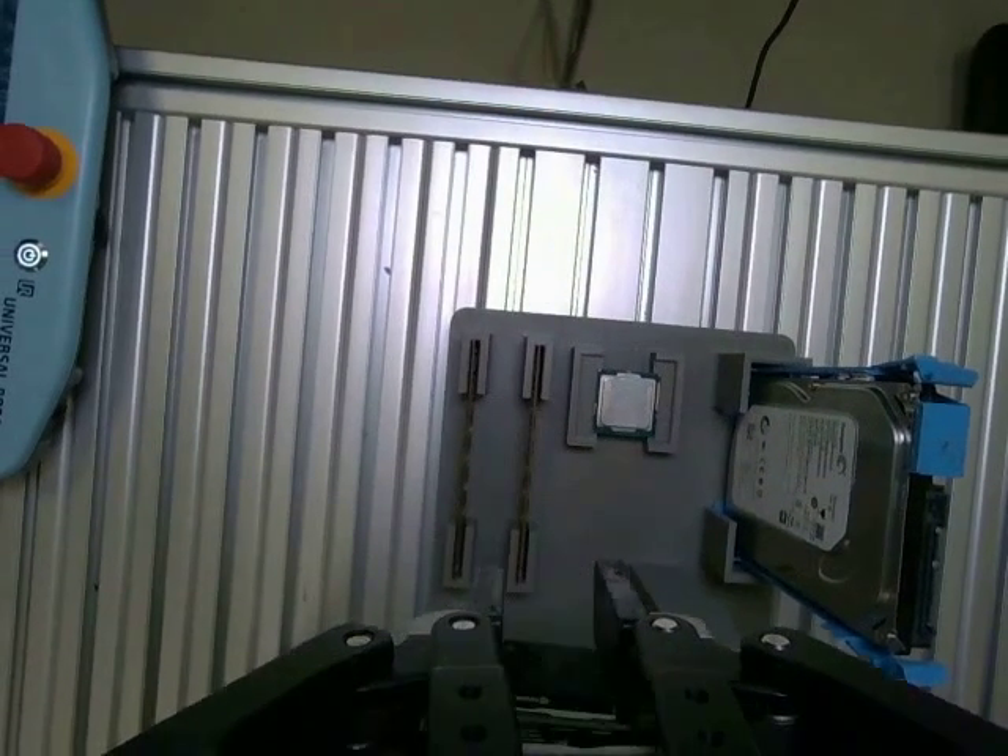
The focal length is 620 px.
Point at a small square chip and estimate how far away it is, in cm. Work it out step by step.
Position in the image: (626, 403)
Opposite edges: (624, 435), (628, 372)
Size in the image = √((628 − 624)² + (435 − 372)²) = 63 px
Real size ≈ 3.6 cm
Distance = focal length × real size / size in the image = 620 × 3.6 / 63 = 35.4 cm
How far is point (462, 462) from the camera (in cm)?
36.3
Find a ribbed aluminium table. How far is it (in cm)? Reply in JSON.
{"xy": [285, 396], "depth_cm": 37.1}
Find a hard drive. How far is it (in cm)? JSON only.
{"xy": [819, 504], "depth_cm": 27.0}
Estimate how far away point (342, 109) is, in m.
0.367
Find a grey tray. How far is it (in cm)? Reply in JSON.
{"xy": [630, 522], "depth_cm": 36.8}
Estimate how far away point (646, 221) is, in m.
0.373
